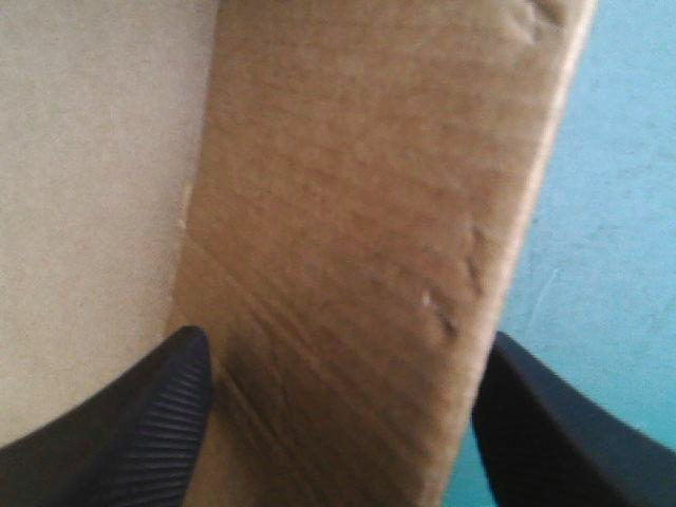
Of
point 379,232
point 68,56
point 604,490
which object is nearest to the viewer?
point 604,490

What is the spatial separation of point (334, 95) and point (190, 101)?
0.253 ft

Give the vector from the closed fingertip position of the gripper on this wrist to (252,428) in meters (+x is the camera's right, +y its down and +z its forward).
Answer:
(-0.021, 0.015, 0.001)

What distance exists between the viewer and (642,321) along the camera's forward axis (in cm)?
18.1

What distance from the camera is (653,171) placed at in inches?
6.81

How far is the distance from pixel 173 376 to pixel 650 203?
0.159 metres

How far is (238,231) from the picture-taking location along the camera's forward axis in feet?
0.450

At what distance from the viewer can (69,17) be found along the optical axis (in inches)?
6.42

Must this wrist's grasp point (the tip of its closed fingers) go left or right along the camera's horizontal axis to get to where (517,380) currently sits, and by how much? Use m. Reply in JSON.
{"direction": "right", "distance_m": 0.032}

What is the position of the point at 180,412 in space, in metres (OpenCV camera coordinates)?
(-0.030, 0.035, 0.101)

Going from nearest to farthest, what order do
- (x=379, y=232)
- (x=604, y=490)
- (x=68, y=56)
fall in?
(x=604, y=490) → (x=379, y=232) → (x=68, y=56)

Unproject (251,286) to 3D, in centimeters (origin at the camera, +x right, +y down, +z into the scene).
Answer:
(-2.1, 1.4, 12.8)

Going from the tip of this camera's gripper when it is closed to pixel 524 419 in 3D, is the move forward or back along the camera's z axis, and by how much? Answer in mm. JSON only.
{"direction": "back", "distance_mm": 29}

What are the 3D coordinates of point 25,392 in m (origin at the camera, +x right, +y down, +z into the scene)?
(-0.108, 0.057, 0.182)

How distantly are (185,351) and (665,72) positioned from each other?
167 millimetres

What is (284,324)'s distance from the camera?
0.378ft

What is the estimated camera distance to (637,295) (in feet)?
0.589

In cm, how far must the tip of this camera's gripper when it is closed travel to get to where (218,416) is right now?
4.0

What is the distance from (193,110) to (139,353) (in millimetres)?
85

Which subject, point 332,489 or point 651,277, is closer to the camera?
point 332,489

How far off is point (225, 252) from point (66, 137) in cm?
7.1

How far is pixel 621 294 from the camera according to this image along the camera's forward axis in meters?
0.179

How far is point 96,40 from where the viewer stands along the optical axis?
164 millimetres

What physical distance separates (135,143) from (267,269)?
76 millimetres

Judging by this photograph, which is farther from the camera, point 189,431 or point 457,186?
point 189,431

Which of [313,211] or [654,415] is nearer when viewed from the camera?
[313,211]

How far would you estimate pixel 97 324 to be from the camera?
0.179 meters
